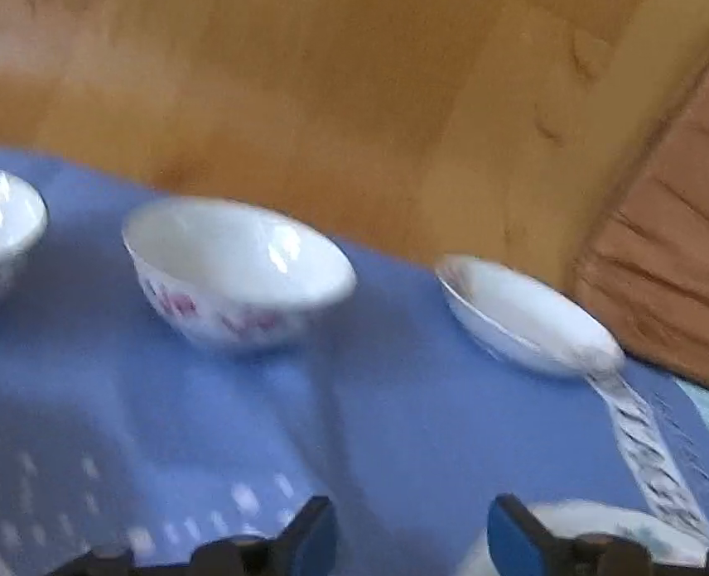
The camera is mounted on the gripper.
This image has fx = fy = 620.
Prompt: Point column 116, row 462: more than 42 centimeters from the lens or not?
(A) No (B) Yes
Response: (A)

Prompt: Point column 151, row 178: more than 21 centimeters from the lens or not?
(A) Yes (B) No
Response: (A)

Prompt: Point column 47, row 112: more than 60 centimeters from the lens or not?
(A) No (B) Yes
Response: (A)

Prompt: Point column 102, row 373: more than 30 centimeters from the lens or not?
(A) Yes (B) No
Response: (B)

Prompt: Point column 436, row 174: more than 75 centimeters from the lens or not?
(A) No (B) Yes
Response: (A)

